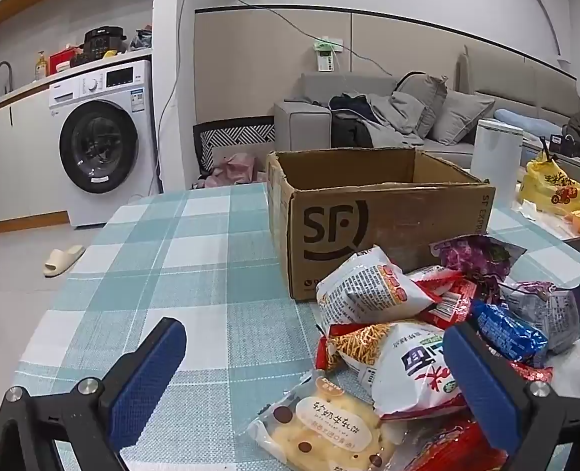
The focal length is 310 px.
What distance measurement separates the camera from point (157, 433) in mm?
185

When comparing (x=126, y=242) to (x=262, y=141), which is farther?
(x=262, y=141)

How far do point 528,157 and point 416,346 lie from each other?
56.54 inches

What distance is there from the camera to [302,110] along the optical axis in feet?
5.288

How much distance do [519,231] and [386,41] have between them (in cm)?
215.4

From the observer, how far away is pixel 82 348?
0.833ft

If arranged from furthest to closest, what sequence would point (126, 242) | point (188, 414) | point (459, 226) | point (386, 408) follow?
point (126, 242) > point (459, 226) > point (188, 414) > point (386, 408)

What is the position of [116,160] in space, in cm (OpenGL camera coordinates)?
(-108.8, 45.8, -166.6)

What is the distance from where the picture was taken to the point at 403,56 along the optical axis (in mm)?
2038

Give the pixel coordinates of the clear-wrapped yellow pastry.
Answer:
(322,433)

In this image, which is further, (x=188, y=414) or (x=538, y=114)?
(x=538, y=114)

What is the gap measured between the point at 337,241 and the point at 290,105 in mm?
1746

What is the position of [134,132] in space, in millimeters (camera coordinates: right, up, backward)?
(-927, 599, -1587)

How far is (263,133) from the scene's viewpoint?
224.4cm

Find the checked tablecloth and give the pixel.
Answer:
(162,268)

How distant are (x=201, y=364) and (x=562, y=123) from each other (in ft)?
12.571

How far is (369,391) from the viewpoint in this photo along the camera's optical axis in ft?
0.683

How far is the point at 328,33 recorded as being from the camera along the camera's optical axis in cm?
194.8

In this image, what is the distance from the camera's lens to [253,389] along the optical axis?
0.753 ft
